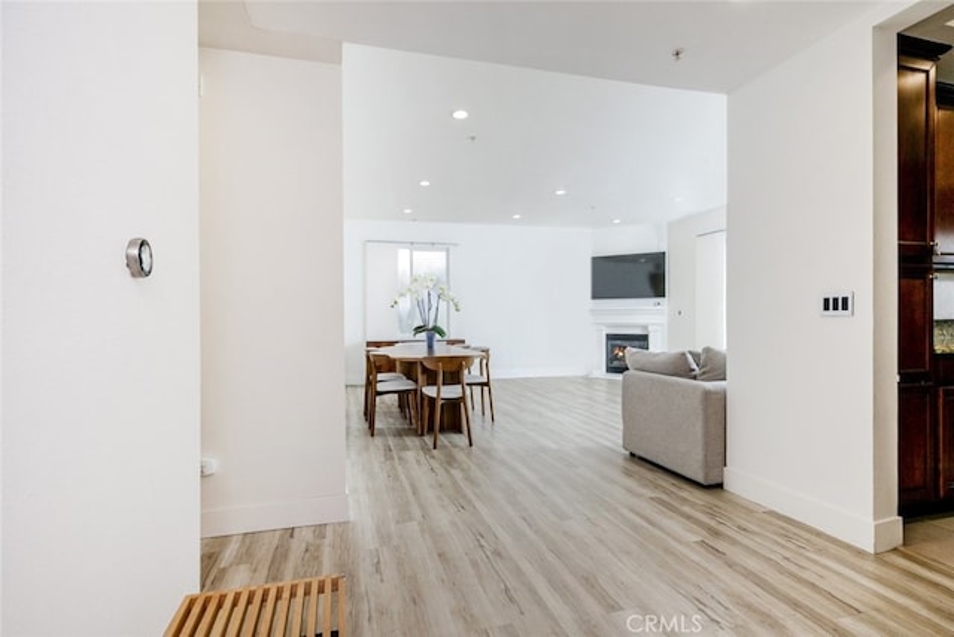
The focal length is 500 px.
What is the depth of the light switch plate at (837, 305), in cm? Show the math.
Edges: (821, 304), (853, 304)
True size ≈ 15.4 cm
Size in the image = 853 - 821 = 32 px
Distance = focal length × true size / size in the image = 500 × 15.4 / 32 = 240.6 cm
